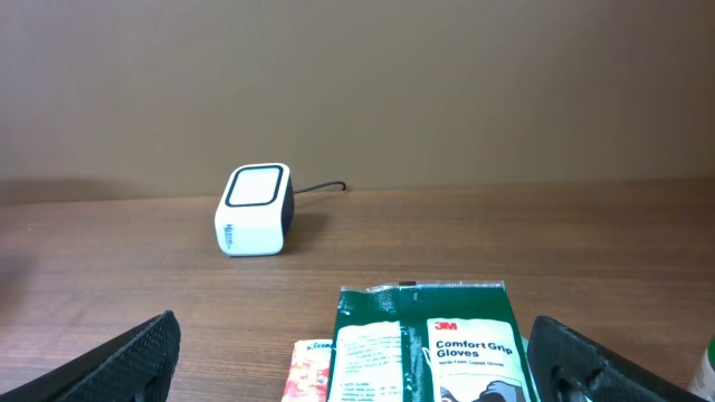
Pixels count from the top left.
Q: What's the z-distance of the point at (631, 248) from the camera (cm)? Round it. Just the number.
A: 41
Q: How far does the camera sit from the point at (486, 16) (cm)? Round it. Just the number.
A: 50
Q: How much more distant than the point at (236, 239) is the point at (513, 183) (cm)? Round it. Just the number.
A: 13
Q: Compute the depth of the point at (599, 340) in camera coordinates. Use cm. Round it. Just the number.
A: 30
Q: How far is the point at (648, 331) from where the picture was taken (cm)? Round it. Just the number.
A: 31
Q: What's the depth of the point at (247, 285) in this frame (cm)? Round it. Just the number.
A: 42
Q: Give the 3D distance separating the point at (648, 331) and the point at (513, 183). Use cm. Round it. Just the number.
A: 32
